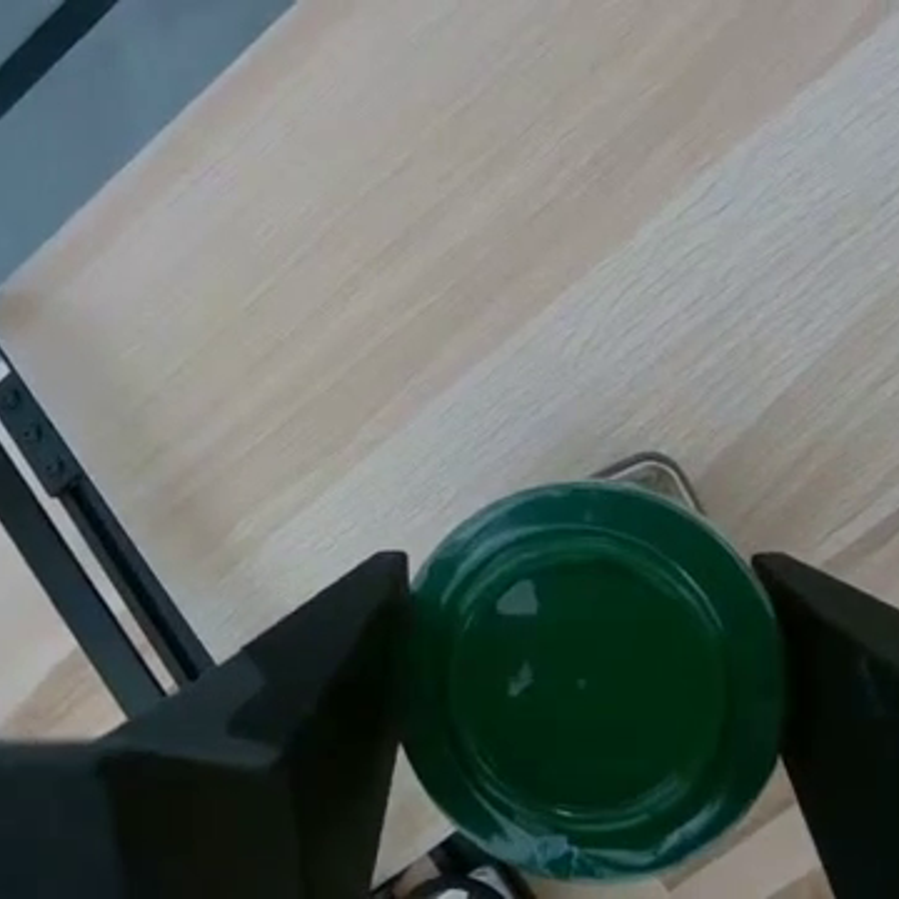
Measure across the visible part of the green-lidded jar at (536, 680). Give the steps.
True size ≈ 4.1 cm
Opposite edges: (403, 680), (780, 680)
Size in the image = 780 − 403 = 377 px
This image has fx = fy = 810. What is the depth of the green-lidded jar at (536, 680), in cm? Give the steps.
Depth = focal length × true size / size in the image = 810 × 4.1 / 377 = 8.8 cm
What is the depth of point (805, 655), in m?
0.090
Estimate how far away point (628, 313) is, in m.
0.193
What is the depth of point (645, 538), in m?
0.088
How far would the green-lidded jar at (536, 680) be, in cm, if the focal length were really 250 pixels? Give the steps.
Depth = focal length × true size / size in the image = 250 × 4.1 / 377 = 2.7 cm
